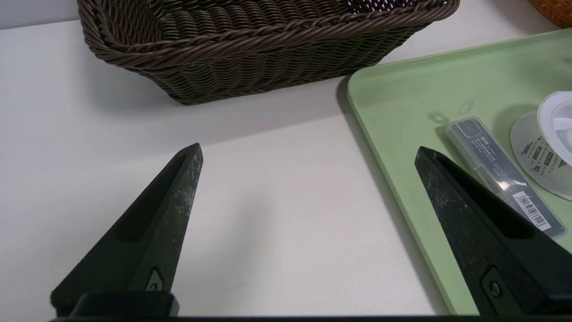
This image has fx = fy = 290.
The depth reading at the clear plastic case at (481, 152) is 27 cm.
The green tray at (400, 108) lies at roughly 30 cm from the camera.
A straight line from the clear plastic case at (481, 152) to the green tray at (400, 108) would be 9 cm long.
